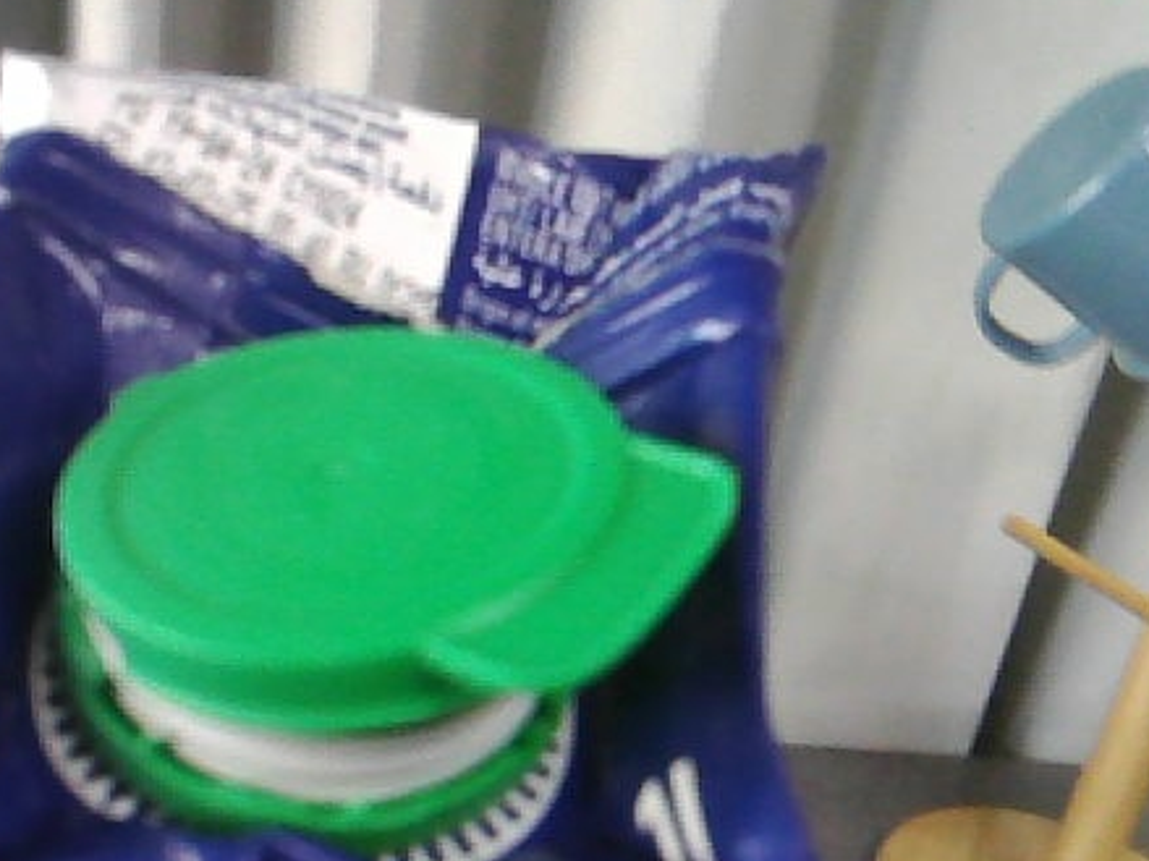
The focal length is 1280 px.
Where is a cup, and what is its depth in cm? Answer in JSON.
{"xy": [1105, 210], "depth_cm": 36.5}
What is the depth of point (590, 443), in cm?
7.0
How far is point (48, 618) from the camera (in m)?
0.074
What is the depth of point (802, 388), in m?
0.537
